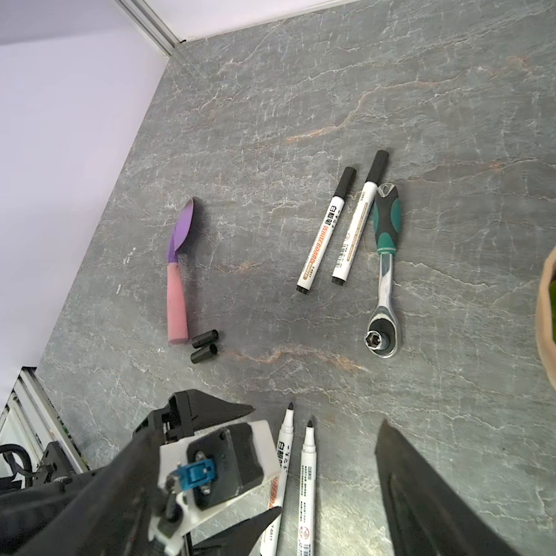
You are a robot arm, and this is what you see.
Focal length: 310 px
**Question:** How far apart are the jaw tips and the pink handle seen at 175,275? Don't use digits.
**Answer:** Three hundred fifty-two millimetres

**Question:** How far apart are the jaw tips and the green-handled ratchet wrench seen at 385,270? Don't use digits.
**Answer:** Two hundred twenty-seven millimetres

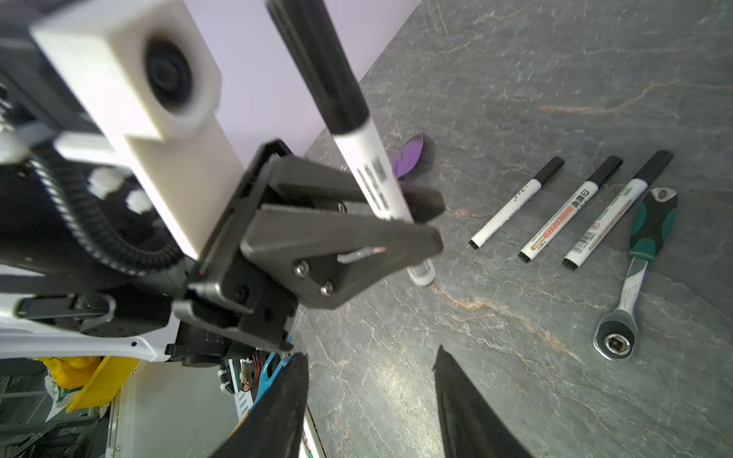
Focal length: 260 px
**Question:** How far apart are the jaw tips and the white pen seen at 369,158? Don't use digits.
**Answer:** Seventy-one millimetres

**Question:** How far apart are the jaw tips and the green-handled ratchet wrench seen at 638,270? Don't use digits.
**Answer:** Two hundred seventy-five millimetres

